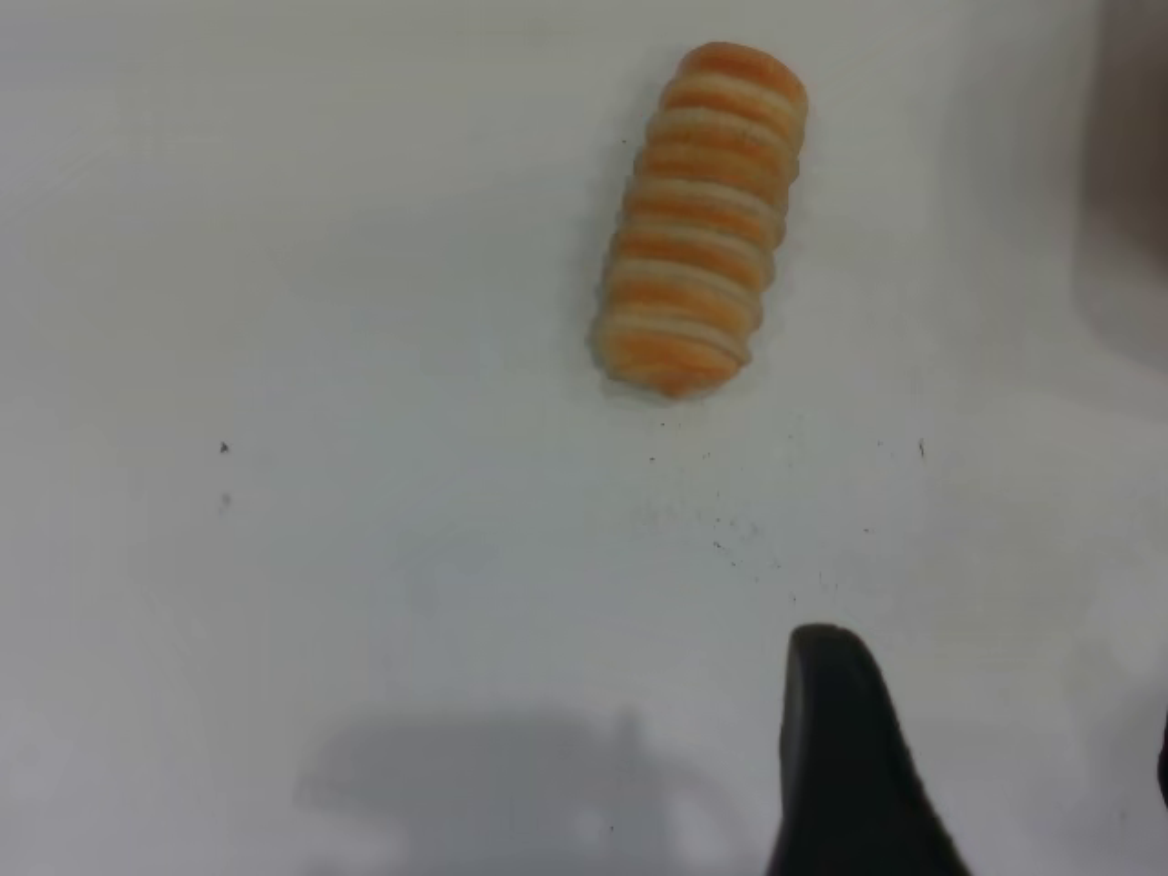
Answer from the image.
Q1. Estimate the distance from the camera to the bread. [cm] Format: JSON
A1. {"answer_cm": 42.6}

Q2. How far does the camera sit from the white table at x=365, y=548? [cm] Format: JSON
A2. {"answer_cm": 42.5}

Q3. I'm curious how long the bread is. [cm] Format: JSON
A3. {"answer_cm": 14.5}

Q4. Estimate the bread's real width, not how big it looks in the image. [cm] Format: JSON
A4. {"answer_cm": 6.4}

